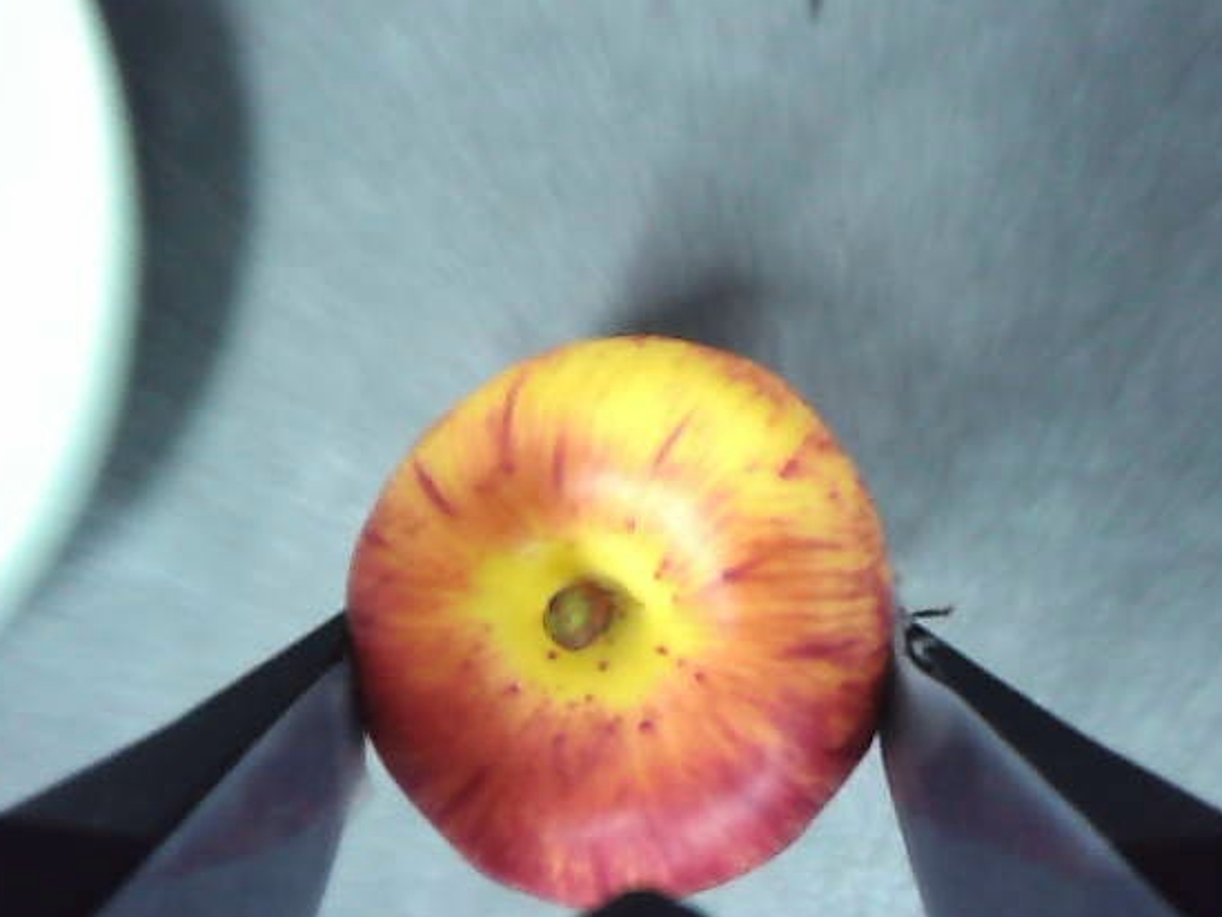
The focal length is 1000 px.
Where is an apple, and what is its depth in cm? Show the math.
Location: (622, 602)
Edges: (357, 661), (891, 577)
Apparent size = √((891 − 357)² + (661 − 577)²) = 541 px
Real size ≈ 6.2 cm
Distance = focal length × real size / apparent size = 1000 × 6.2 / 541 = 11.5 cm
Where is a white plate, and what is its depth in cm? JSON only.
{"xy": [14, 154], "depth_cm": 18.2}
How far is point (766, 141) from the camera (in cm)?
18.2
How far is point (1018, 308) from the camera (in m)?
0.181
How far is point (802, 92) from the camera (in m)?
0.180
